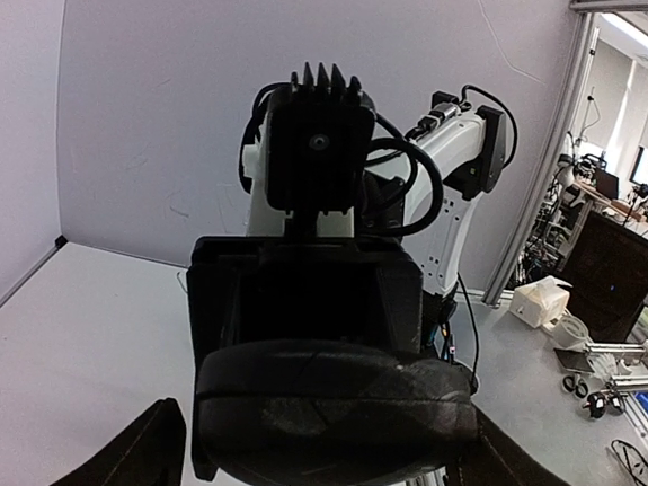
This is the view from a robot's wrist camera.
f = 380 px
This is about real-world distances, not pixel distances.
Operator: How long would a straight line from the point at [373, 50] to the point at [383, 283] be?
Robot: 24.0 in
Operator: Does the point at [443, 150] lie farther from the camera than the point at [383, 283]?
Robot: yes
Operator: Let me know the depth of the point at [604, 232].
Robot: 60.7 in
